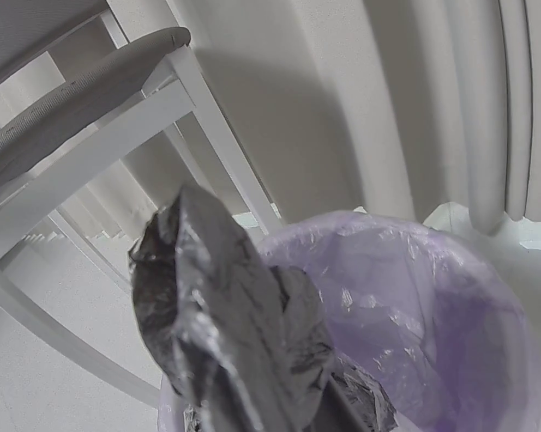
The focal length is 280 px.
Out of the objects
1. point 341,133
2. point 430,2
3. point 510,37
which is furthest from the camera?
point 341,133

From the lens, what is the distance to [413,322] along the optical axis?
8.60 inches

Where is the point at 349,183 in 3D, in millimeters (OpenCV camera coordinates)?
(151, -61, 526)

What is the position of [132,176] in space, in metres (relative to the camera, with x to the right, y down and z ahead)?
(-0.359, -0.102, 0.696)

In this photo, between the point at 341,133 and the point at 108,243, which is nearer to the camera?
the point at 341,133

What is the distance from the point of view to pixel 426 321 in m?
0.202

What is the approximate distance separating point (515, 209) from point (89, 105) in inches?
23.02

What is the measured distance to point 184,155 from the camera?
2.225 feet

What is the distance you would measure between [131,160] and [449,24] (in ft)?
2.353

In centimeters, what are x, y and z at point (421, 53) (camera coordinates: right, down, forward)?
(20.5, -22.1, 32.2)

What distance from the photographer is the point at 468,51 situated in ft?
0.846

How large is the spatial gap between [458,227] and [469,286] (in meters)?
0.369

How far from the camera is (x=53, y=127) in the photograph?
8.88 inches

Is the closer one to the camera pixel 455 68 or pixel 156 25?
pixel 455 68

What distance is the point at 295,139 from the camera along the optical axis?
0.469m

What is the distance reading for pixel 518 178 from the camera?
0.323 m

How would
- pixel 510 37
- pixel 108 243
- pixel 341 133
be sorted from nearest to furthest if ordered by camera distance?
pixel 510 37, pixel 341 133, pixel 108 243

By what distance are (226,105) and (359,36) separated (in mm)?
216

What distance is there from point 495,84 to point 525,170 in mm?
144

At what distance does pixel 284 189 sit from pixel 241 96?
18.3cm

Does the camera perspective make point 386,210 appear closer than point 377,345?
No

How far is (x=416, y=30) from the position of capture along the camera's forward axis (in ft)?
0.998

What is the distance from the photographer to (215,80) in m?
0.390
